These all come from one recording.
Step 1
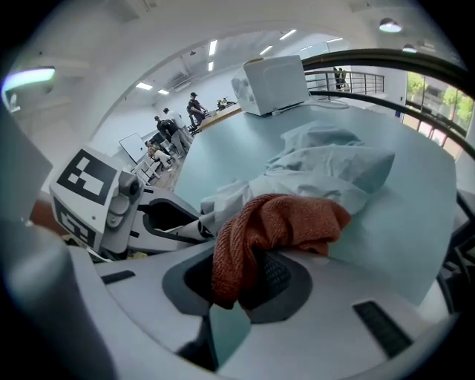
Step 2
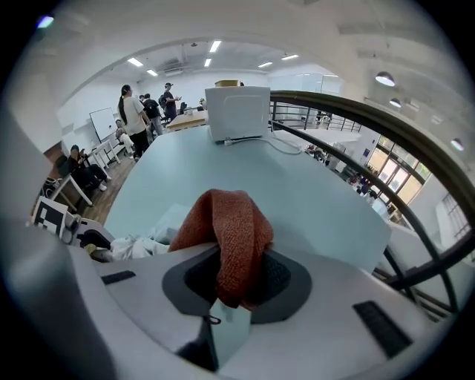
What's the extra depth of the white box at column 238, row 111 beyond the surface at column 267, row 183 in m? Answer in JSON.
{"estimate_m": 0.14}
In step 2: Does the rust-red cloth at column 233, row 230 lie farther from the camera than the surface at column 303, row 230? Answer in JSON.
{"estimate": false}
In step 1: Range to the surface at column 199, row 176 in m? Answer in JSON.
{"estimate_m": 0.32}
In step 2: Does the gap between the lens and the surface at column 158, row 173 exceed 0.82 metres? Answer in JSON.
{"estimate": false}
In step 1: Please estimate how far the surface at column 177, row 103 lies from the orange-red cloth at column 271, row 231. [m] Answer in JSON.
{"estimate_m": 6.85}
